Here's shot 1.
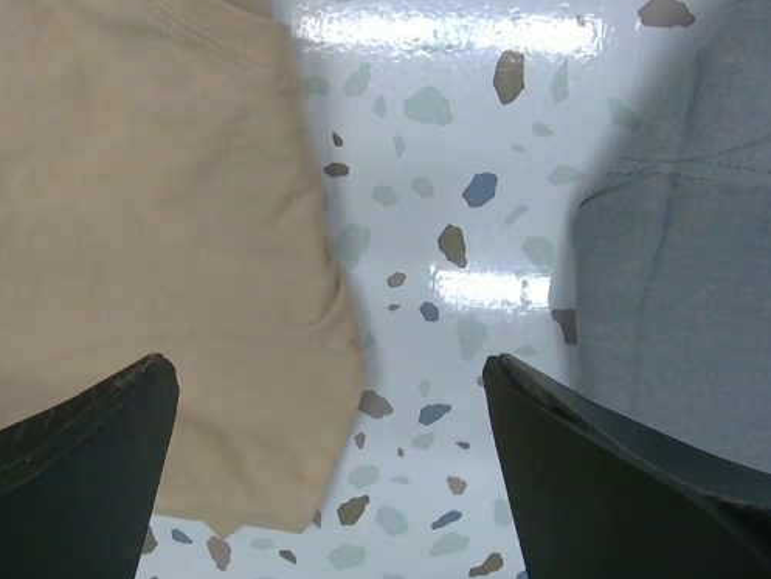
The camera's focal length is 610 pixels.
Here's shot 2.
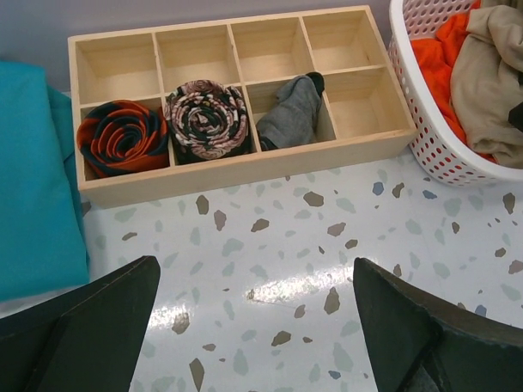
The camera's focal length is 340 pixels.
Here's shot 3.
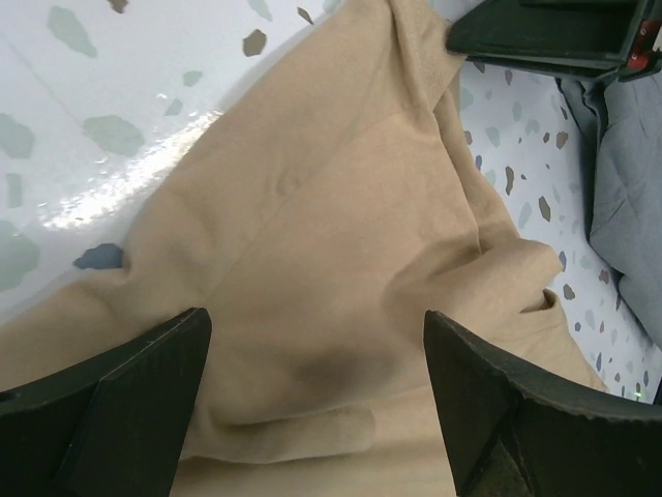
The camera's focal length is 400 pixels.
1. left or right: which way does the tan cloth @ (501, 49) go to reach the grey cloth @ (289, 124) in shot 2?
Left
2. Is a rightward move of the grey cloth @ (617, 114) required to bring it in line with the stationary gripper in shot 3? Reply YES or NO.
NO
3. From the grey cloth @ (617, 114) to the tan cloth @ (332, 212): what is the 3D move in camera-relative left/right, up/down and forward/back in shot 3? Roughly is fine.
208mm left, then 84mm down, then 116mm back
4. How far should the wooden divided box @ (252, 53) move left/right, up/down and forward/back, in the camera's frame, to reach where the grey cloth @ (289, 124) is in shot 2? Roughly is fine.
40mm right, then 96mm down, then 61mm back
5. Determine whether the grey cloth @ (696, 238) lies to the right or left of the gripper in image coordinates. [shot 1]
Right
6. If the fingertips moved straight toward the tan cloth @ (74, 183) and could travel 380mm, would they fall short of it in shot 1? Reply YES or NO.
NO
